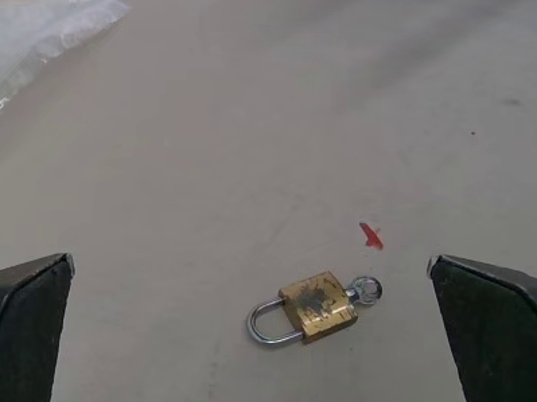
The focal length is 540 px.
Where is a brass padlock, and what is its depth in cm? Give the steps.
Location: (318, 304)
Endpoints: (303, 280), (326, 335)
Apparent size = sqrt((326 - 303)^2 + (335 - 280)^2) = 60 px
Real size: about 2.4 cm
Distance = focal length * real size / apparent size = 540 * 2.4 / 60 = 21.6 cm
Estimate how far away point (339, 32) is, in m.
0.313
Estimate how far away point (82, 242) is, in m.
0.225
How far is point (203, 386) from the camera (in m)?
0.187
